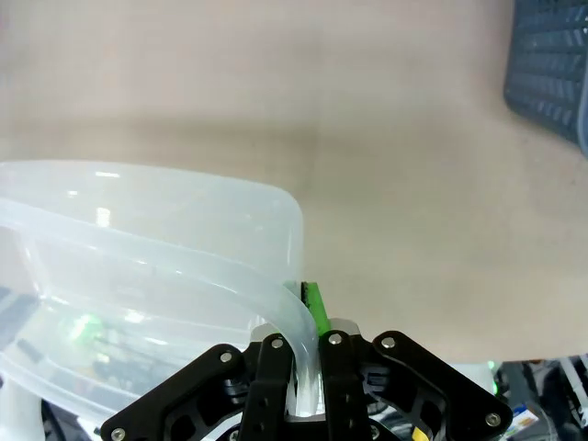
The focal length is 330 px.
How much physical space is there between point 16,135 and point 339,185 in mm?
397

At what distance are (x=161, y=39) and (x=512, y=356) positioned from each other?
0.556 meters

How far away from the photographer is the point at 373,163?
0.281m

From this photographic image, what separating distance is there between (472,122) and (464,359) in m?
0.301

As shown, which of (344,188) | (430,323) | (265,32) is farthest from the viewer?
(430,323)

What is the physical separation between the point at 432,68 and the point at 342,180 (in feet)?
0.413

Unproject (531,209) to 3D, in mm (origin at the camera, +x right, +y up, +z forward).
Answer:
(239, 17, 278)

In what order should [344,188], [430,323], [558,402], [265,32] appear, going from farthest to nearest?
[558,402] > [430,323] > [344,188] > [265,32]

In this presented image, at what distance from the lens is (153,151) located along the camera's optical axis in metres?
0.297

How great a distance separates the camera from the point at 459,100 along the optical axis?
245mm

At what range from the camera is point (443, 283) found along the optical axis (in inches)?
12.86

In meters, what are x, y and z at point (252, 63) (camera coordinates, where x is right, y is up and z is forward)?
(-0.035, 0.135, 0.253)

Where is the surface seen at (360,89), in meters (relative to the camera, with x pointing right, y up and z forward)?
(0.054, 0.112, 0.254)

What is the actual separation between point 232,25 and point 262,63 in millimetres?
43

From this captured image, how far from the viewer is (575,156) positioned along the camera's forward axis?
246mm

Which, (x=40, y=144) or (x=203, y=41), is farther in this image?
(x=40, y=144)

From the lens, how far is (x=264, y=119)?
0.274 m

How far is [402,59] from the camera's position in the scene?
0.237 m

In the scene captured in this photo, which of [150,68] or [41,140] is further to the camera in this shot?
[41,140]

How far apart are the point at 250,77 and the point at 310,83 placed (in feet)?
0.164

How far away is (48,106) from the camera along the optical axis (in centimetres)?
28.3

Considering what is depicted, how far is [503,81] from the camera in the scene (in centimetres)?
23.1

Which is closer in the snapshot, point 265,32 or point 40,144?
point 265,32
